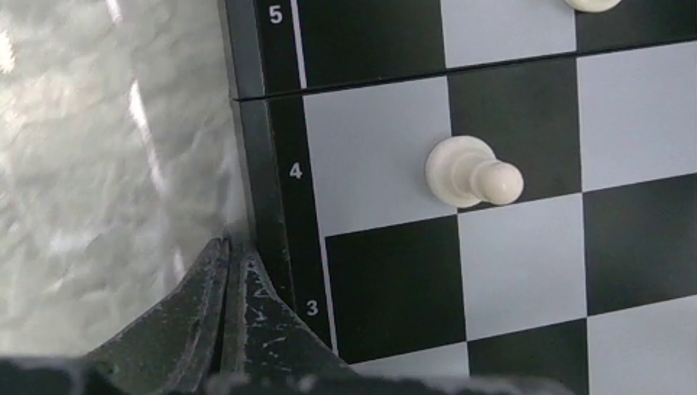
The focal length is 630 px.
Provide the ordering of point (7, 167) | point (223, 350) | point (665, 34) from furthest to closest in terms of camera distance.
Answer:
point (665, 34)
point (7, 167)
point (223, 350)

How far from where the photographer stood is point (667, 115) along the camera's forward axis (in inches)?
6.22

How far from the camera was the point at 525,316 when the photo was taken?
0.16 m

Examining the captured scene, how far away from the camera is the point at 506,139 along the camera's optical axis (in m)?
0.15

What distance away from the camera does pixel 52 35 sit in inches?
5.11

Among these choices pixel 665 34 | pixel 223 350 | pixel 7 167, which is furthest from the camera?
pixel 665 34

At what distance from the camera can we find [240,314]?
0.314 ft

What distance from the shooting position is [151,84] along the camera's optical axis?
5.44 inches

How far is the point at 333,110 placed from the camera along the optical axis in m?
0.14

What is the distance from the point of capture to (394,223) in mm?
144

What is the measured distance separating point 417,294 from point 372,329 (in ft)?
0.04

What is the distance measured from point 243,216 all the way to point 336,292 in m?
0.03

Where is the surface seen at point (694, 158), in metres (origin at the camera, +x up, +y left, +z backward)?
(0.010, -0.083, -0.162)

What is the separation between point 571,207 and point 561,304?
0.02 metres

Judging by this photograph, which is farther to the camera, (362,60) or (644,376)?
(644,376)

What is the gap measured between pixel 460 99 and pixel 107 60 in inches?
3.13

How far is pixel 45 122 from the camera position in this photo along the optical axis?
0.435 feet

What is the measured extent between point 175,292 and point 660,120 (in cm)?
12.0

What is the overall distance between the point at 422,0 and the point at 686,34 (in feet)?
0.21

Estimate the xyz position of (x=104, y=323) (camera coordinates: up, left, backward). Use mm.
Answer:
(-30, 59, -145)

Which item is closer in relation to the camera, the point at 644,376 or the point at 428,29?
the point at 428,29

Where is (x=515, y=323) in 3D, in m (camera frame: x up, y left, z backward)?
(-0.030, -0.039, -0.157)

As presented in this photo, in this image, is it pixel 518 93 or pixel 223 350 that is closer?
pixel 223 350
